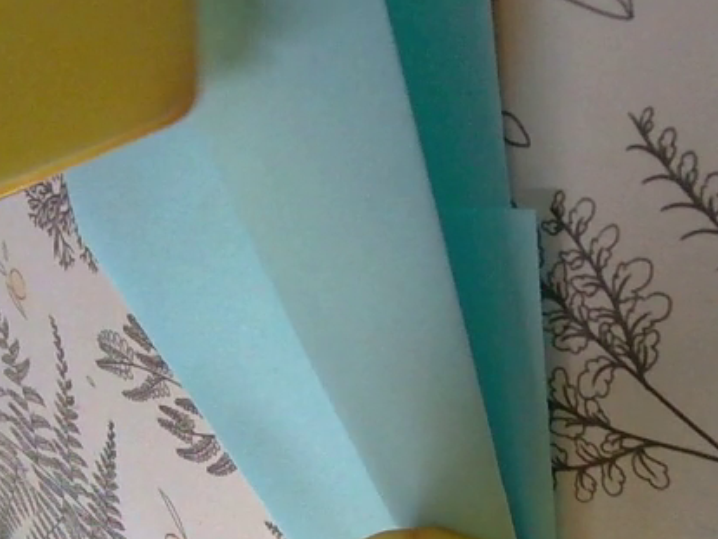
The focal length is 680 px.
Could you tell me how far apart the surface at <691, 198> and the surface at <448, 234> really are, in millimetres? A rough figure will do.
26 millimetres
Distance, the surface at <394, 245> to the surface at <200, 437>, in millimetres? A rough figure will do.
67 millimetres
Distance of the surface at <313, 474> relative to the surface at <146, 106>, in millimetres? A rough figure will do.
63 millimetres
